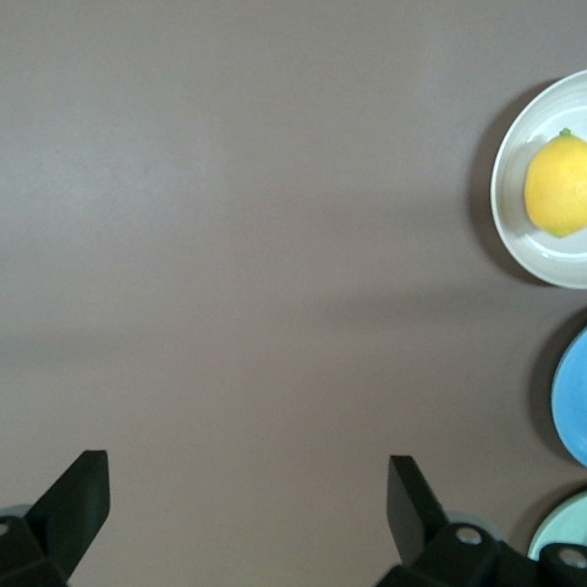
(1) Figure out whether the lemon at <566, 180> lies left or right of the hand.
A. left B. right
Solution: B
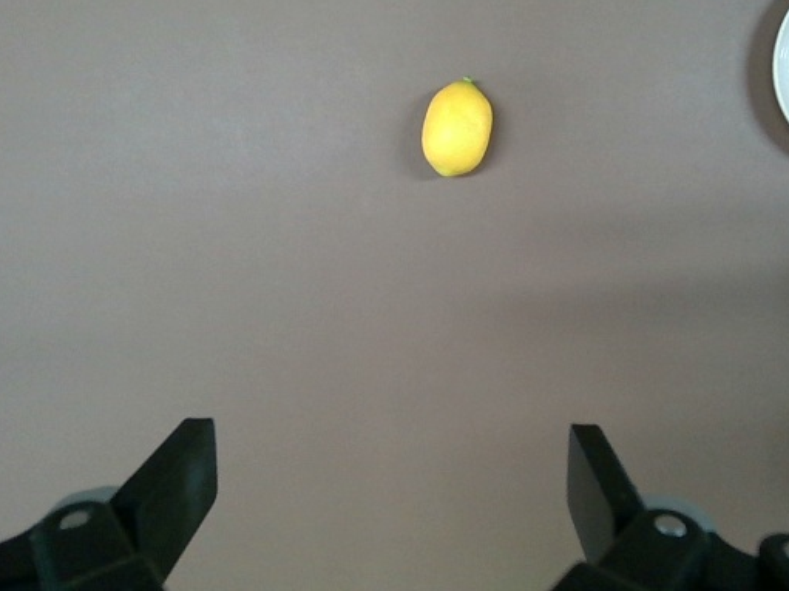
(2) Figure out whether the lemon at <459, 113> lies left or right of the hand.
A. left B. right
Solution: B
